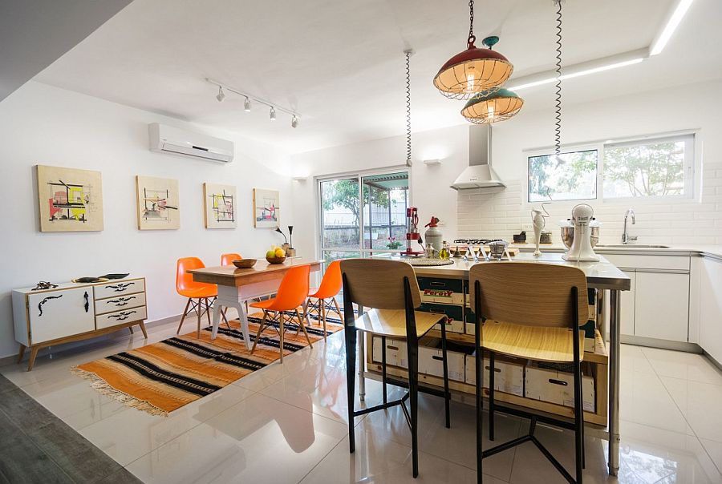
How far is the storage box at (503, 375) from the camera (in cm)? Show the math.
Opposite edges: (465, 366), (524, 381)
Actual size ≈ 32.9 cm
Apparent size = √((524 - 465)² + (381 - 366)²) = 61 px
Focal length ≈ 330 px
Distance = focal length · actual size / apparent size = 330 · 32.9 / 61 = 178.0 cm
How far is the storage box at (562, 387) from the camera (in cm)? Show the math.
Opposite edges: (524, 381), (594, 395)
Actual size ≈ 36.0 cm
Apparent size = √((594 - 524)² + (395 - 381)²) = 71 px
Distance = focal length · actual size / apparent size = 330 · 36.0 / 71 = 167.3 cm
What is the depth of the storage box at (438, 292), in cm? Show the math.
Opposite edges: (419, 289), (464, 292)
Actual size ≈ 27.2 cm
Apparent size = √((464 - 419)² + (292 - 289)²) = 45 px
Distance = focal length · actual size / apparent size = 330 · 27.2 / 45 = 199.5 cm
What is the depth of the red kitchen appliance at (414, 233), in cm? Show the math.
Opposite edges: (415, 207), (414, 255)
Actual size ≈ 34.6 cm
Apparent size = √((415 - 414)² + (255 - 207)²) = 48 px
Distance = focal length · actual size / apparent size = 330 · 34.6 / 48 = 237.9 cm
